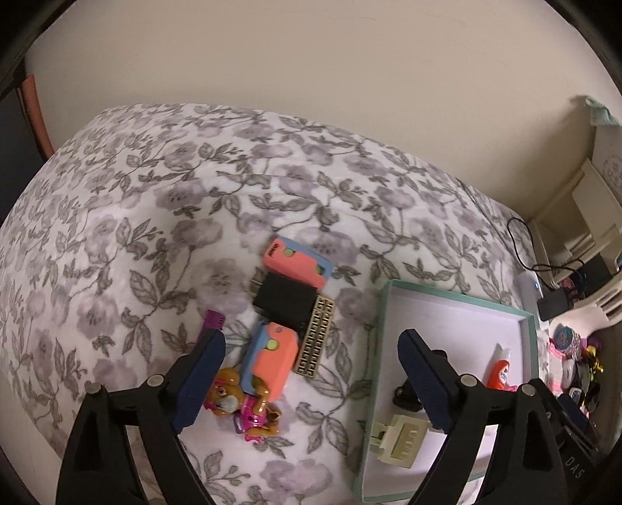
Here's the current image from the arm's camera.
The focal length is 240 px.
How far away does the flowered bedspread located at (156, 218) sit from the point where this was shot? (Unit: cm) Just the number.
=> 26
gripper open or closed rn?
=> Open, jaws apart
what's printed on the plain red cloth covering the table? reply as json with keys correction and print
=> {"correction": "the cloth is white, not plain red", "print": "grey and mauve flowers with leaves"}
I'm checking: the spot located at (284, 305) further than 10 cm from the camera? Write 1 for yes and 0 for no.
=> 1
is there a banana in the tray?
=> No, there's no banana in the tray.
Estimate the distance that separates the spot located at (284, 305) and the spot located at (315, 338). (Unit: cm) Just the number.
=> 4
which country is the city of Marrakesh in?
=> Marrakesh is in Morocco.
